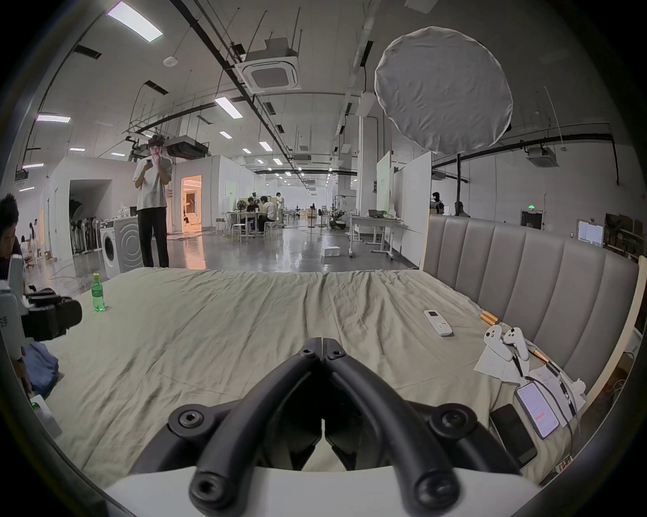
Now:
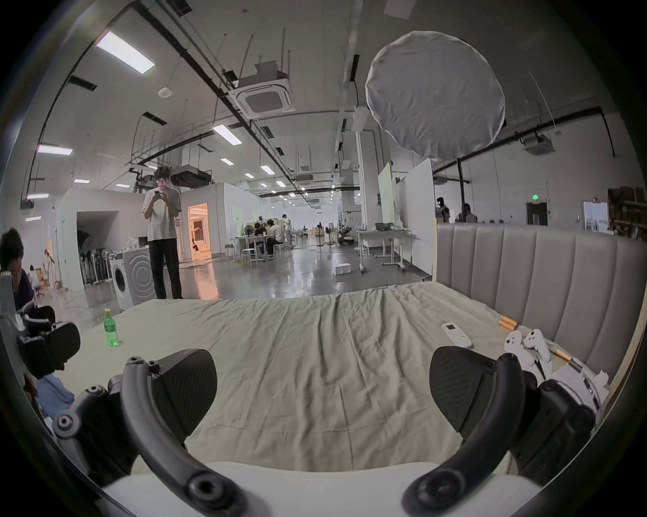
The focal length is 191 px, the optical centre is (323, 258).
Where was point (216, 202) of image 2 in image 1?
[211, 175]
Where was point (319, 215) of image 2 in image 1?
[314, 197]
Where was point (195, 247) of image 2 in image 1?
[186, 220]
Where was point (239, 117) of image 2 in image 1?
[242, 91]
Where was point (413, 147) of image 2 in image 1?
[415, 138]
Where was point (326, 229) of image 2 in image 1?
[318, 211]
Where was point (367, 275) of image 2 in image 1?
[355, 260]
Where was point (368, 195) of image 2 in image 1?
[364, 182]
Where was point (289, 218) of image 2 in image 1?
[283, 196]
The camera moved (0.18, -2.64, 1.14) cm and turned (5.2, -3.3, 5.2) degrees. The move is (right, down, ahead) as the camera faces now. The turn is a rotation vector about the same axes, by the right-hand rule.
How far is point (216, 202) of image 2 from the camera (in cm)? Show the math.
Same point in image 1: (211, 175)
Lens distortion: too large to triangulate
Estimated depth ≈ 645.6 cm
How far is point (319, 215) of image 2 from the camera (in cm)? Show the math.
Same point in image 1: (314, 197)
Lens distortion: small
Without the rotation = (314, 197) rotated by (-5.2, 3.3, -5.2) degrees = (321, 216)
Disparity in x = 321 - 319 = 2 px, too small to triangulate
Estimated depth ≈ 736.0 cm
